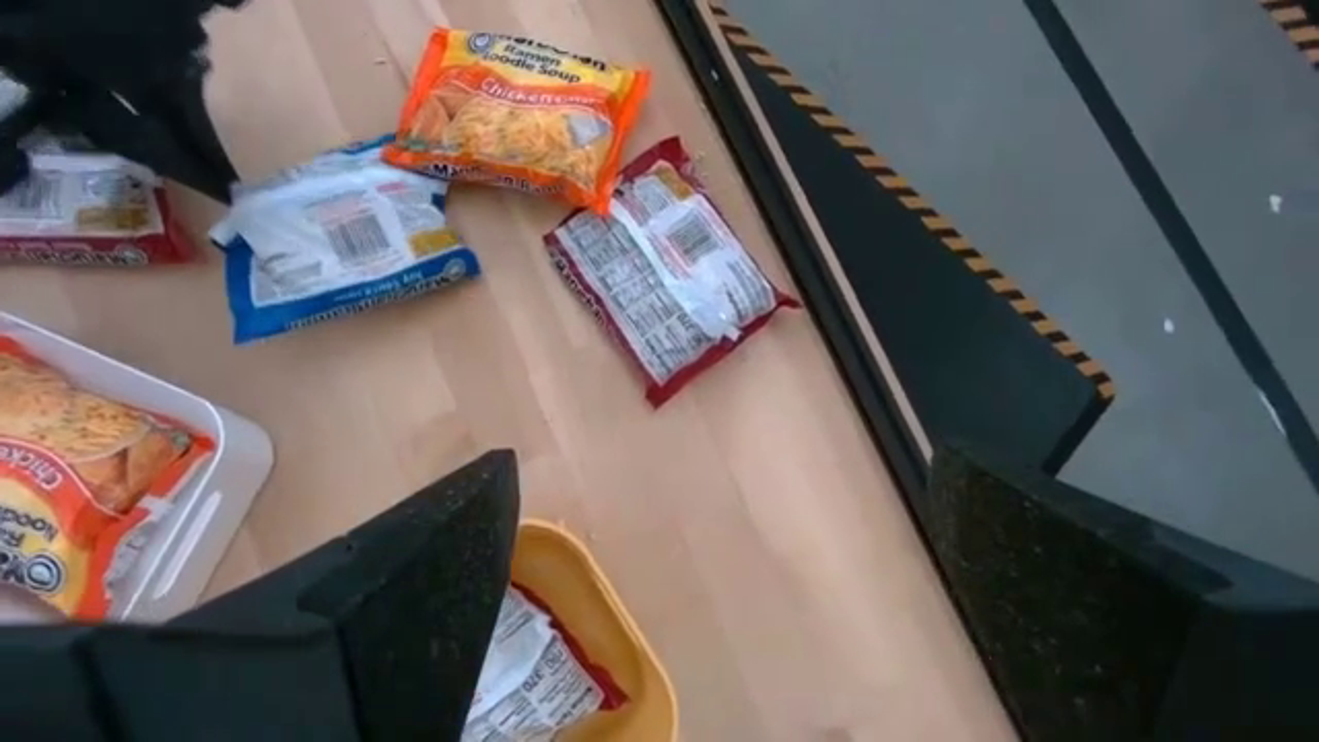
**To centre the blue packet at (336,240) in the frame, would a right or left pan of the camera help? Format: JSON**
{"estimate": "left"}

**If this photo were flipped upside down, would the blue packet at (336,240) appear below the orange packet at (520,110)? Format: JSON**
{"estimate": "no"}

